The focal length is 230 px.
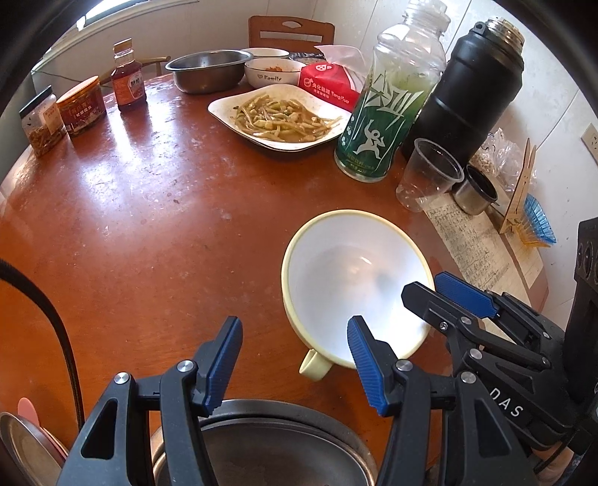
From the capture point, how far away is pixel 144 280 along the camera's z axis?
0.161m

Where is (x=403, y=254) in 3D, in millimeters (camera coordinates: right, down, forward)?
(84, -5, 168)

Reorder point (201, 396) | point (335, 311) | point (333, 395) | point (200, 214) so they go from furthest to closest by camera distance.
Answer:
point (200, 214), point (335, 311), point (333, 395), point (201, 396)

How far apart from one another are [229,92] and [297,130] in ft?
0.645

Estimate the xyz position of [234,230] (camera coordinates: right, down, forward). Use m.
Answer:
(-0.055, -0.027, 0.196)

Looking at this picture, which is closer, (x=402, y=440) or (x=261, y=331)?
(x=402, y=440)

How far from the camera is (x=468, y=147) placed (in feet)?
0.709

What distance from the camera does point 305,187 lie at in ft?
0.763

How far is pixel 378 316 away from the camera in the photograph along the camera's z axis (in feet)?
0.574

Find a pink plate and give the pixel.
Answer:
[28,410]

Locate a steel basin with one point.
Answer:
(209,71)

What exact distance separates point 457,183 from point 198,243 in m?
0.346

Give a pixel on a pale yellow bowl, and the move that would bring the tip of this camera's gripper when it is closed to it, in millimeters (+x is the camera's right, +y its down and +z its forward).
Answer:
(348, 277), offset (43, -21, 57)

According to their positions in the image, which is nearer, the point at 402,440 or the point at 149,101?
the point at 402,440

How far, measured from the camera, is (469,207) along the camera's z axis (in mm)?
260

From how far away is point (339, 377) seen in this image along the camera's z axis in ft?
0.510

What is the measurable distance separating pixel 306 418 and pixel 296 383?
0.162ft

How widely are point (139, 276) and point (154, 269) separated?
0.015 m

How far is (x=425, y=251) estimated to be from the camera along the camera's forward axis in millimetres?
225

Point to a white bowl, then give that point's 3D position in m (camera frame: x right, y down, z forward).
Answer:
(275, 71), at (-0.034, -0.297, 0.269)

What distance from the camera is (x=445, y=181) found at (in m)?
0.188
